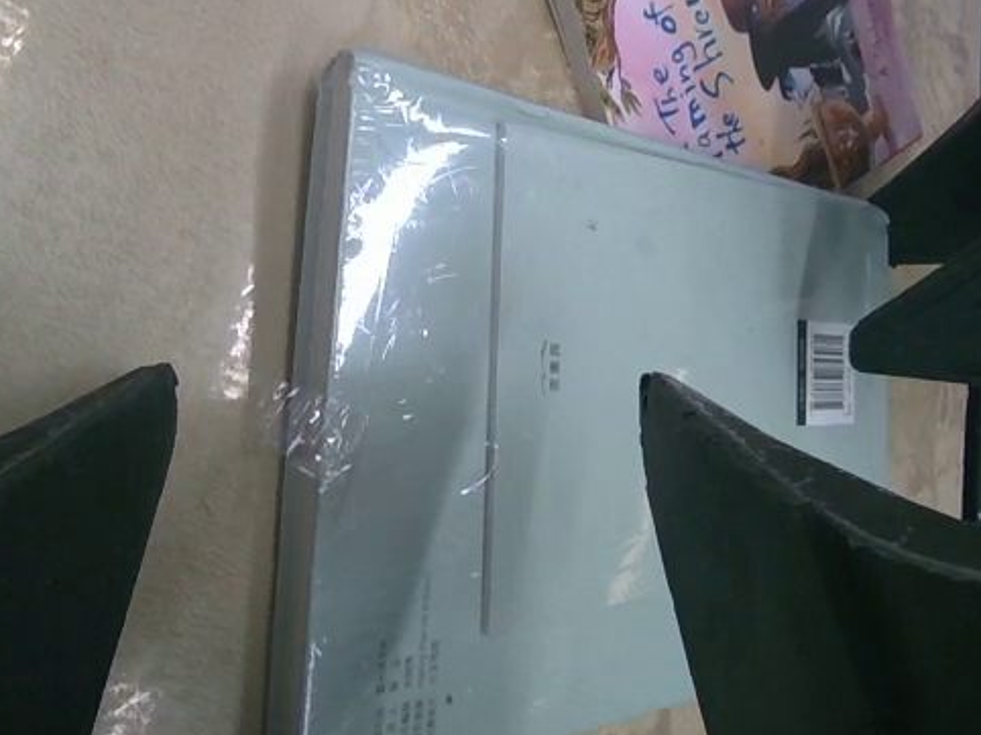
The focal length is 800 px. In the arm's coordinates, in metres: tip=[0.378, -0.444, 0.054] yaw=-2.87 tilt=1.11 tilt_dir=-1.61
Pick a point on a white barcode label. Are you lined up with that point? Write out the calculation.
White barcode label: pixel (827, 404)
Spot straight below the gripper: (367, 391)
Gap right in the image ≈ 0.165 m
Gap up in the image ≈ -0.001 m
Image right, in the arm's axes = (cos(yaw), sin(yaw)) = (cos(-2.87), sin(-2.87)) = (-0.963, -0.268)
Image up, in the arm's axes = (-sin(yaw), cos(yaw)) = (0.268, -0.963)
Move = gap right * image right + gap up * image up = 0.165 * (-0.963, -0.268) + (-0.001) * (0.268, -0.963) = (-0.159, -0.043) m
New position = tip + move = (0.378, -0.444) + (-0.159, -0.043) = (0.219, -0.487) m
Distance to move = sqrt((-0.159)^2 + (-0.043)^2) = 0.165 m
Lined up (within 0.02 m)? 0.165 >= 0.02, so no
